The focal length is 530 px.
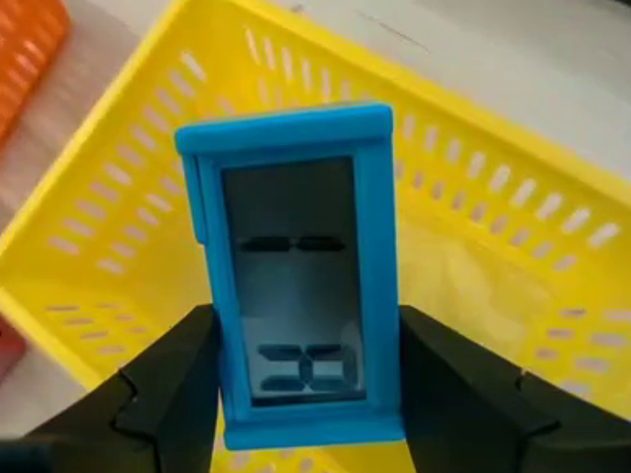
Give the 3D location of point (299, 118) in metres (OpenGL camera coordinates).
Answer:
(-0.003, 0.019, -0.084)

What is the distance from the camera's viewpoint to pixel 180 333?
89 millimetres

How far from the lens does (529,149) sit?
131 mm

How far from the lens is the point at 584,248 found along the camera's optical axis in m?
0.143

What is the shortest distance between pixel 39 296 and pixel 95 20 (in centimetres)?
13.7

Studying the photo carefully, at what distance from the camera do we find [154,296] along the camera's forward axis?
18.9 cm

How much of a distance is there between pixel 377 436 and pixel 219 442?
0.057m

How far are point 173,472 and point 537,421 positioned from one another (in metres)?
0.045

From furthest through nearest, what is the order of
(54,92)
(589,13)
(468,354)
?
(54,92), (589,13), (468,354)

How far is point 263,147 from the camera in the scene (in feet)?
0.282

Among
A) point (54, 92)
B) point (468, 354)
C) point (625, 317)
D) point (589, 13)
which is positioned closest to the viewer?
point (468, 354)

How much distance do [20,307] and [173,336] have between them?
3.06 inches

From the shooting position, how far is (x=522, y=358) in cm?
16.8

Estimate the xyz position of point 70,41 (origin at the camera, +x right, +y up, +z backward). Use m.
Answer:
(-0.109, 0.087, -0.225)

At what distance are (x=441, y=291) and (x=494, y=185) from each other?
0.142ft

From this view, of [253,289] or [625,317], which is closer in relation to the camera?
[253,289]

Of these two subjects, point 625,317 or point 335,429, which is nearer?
point 335,429

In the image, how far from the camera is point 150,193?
0.174m

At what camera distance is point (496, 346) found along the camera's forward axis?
0.172 metres

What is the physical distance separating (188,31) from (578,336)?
0.457 feet

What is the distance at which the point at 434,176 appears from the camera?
16.3 cm

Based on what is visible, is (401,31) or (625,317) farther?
(401,31)

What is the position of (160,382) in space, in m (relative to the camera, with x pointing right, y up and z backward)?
(-0.021, -0.020, -0.070)
